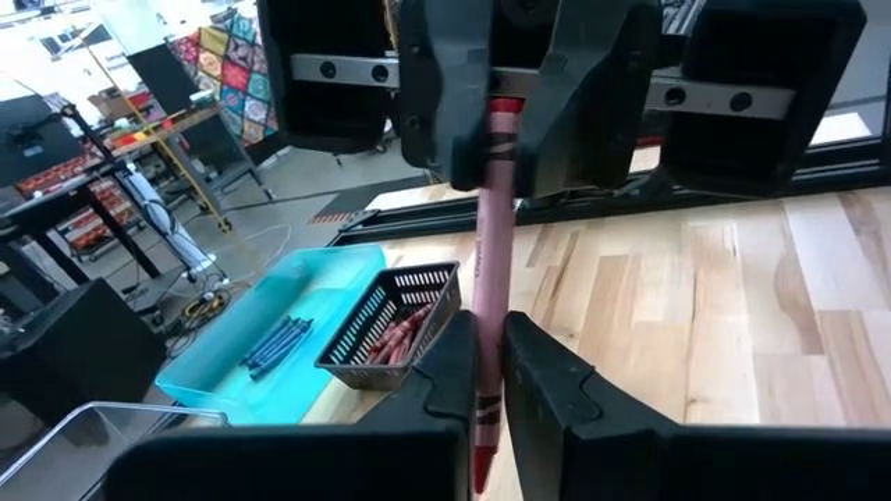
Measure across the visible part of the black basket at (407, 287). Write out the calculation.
Actual size ≈ 16.3 cm
Opposite edges: (351, 386), (438, 263)
Size in pixels = sqrt((438 - 351)^2 + (386 - 263)^2) = 151 px
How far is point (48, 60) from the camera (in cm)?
446.2
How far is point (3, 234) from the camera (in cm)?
250.9
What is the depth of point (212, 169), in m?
4.431
